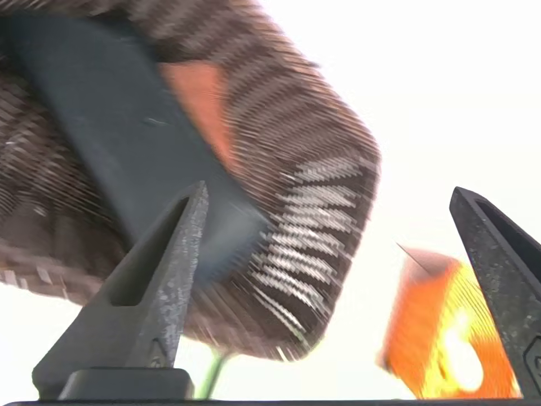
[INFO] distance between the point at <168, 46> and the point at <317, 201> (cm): 18
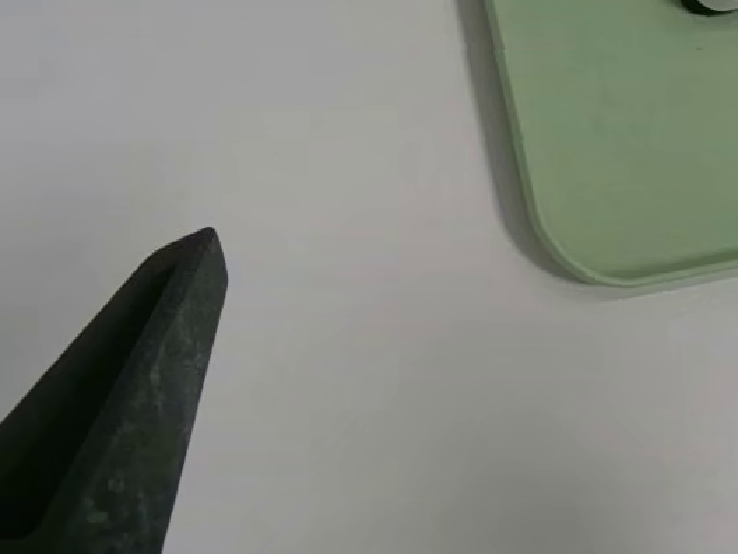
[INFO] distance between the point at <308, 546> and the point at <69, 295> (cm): 10
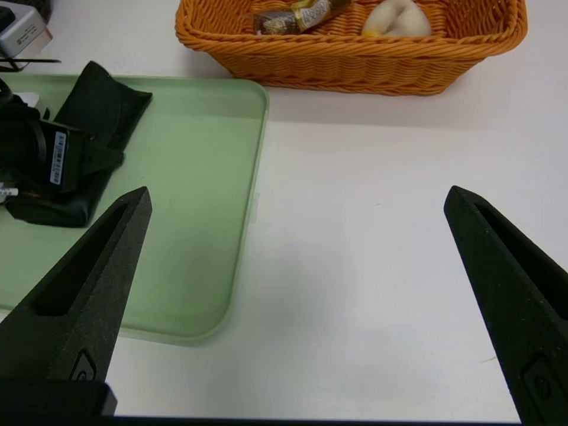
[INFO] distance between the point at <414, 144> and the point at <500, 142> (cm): 8
